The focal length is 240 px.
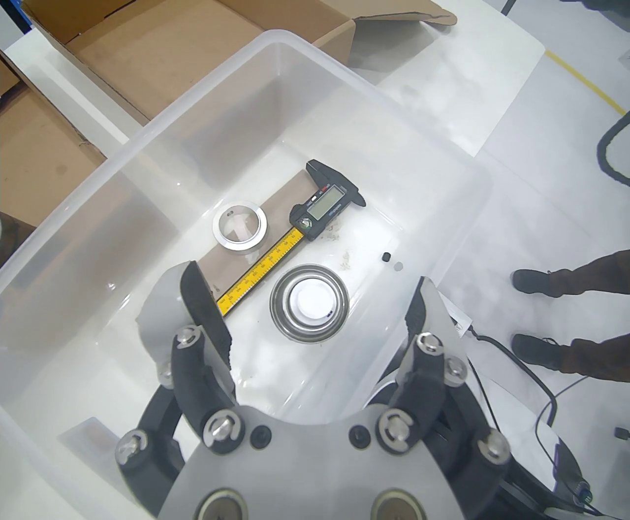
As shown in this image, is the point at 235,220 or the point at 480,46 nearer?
the point at 235,220

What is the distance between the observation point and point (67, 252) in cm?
13.2

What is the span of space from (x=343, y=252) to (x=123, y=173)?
0.180 m

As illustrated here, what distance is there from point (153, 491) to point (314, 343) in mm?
164

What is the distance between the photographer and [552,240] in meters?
1.069

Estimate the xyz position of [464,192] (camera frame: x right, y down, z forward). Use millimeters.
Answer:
(114, -57, 170)

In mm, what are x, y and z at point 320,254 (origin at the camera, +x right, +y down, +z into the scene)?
(10, -15, 232)

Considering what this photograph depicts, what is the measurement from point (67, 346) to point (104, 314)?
43 millimetres

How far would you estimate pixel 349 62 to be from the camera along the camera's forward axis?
29.3 cm

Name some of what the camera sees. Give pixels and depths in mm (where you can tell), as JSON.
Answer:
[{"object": "brown sheet", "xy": [278, 194], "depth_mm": 241}, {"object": "clear plastic bin", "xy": [376, 97]}, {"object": "white-capped metal can", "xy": [309, 308], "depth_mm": 214}]

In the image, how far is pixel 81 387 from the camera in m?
0.188

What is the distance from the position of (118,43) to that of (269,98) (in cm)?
26.2

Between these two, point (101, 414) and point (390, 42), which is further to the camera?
point (390, 42)

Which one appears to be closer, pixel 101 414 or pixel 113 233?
pixel 113 233

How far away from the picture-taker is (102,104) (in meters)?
0.249

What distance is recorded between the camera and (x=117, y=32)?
27.1 cm

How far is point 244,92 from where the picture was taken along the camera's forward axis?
0.171 metres

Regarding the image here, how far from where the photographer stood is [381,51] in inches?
11.90
